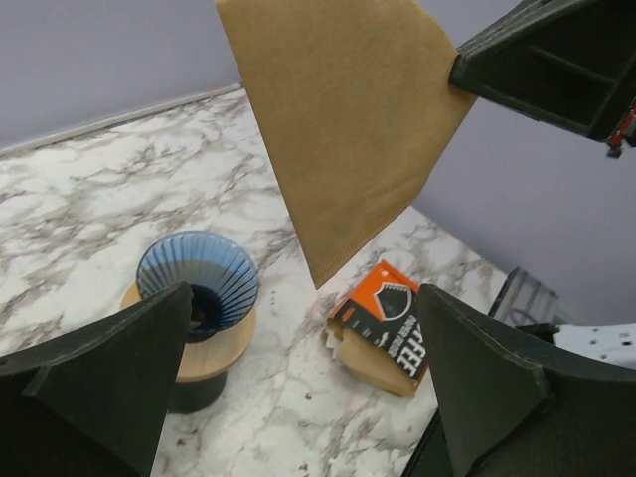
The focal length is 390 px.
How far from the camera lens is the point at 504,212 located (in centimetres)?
72.2

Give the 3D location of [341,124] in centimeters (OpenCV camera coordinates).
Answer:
(0.7, -4.2, 13.7)

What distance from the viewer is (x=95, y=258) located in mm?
520

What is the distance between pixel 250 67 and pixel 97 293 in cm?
47.6

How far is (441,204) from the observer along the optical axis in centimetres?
79.2

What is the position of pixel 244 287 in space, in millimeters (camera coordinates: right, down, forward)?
(-66, 39, 339)

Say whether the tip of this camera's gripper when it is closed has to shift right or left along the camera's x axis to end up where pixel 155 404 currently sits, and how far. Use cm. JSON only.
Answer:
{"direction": "left", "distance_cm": 4.2}

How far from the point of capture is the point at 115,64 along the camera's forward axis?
66.4 centimetres

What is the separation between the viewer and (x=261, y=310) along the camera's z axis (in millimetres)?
544

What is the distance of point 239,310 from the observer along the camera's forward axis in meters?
0.324

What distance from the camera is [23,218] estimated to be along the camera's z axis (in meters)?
0.527

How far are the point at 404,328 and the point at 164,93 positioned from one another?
25.85 inches

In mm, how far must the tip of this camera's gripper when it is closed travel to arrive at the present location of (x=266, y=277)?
441

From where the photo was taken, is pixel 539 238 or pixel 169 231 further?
pixel 539 238

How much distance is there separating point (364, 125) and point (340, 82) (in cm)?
2.0

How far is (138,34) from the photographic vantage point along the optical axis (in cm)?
66.0

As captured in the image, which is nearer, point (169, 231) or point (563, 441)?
point (563, 441)

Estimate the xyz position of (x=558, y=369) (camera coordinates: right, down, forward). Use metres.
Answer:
(0.042, 0.022, 0.068)

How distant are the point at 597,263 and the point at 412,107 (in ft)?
2.232

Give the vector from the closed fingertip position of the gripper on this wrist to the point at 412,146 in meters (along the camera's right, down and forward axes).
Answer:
(0.045, -0.059, 0.014)

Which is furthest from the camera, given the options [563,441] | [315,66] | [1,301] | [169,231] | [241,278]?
[169,231]

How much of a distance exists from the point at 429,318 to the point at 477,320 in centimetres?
2.8

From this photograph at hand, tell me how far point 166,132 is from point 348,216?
67.3cm

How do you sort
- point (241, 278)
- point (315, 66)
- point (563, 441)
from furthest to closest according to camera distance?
point (241, 278), point (315, 66), point (563, 441)

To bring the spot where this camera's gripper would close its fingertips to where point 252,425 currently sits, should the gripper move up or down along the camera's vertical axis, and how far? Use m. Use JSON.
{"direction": "down", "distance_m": 0.190}

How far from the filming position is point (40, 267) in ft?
1.605

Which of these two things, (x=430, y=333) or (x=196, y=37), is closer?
(x=430, y=333)
